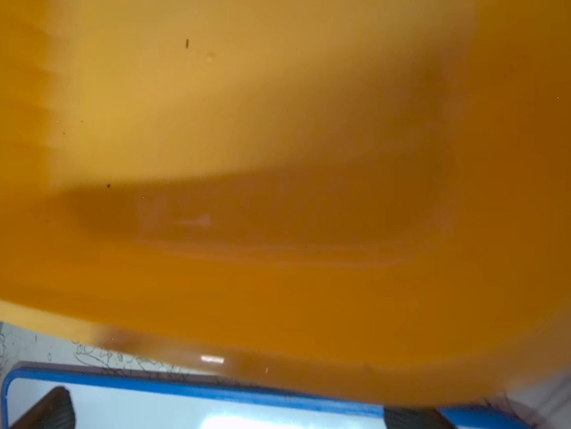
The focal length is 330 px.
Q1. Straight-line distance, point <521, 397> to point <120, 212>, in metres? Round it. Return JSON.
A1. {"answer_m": 0.19}

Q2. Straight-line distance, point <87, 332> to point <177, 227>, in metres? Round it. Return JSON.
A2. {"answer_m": 0.07}

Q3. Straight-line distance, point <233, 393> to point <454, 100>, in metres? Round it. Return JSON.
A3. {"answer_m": 0.15}

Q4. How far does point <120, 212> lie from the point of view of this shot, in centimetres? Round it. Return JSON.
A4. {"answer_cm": 17}

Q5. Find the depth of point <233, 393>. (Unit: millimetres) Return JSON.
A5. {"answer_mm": 156}

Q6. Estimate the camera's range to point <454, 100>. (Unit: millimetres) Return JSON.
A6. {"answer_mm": 131}

